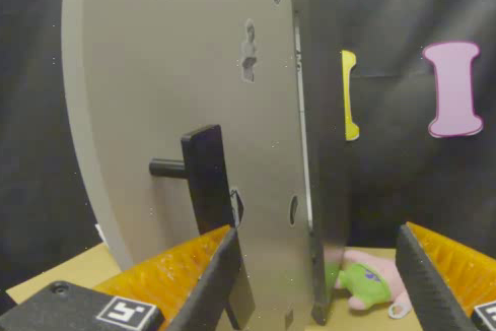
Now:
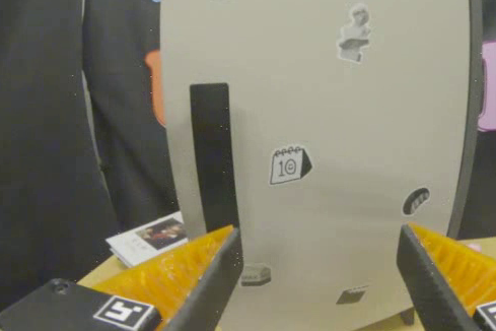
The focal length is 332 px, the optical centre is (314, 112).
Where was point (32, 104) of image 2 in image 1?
[49, 118]
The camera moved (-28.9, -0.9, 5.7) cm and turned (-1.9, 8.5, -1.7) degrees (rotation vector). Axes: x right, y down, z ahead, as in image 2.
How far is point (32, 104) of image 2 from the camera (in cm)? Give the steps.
Same point in image 1: (49, 118)
Lens distortion: too large to triangulate
Estimated depth: about 81.8 cm
